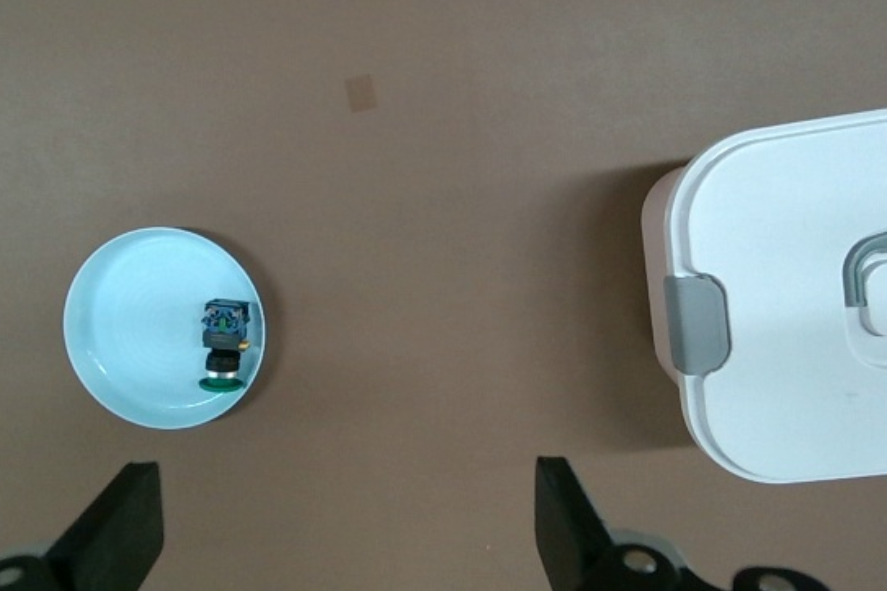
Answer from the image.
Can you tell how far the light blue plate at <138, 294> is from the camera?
Around 58.3 cm

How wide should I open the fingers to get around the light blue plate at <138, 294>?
Around 18.4 cm

